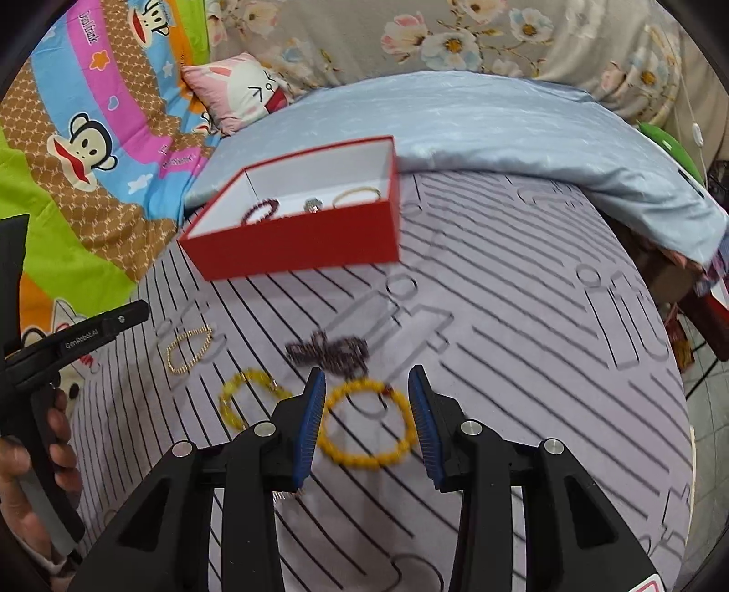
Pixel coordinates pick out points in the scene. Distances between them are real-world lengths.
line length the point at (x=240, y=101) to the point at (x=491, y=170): 866 mm
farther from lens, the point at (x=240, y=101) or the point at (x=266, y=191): The point at (x=240, y=101)
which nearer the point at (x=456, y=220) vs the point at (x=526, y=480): The point at (x=526, y=480)
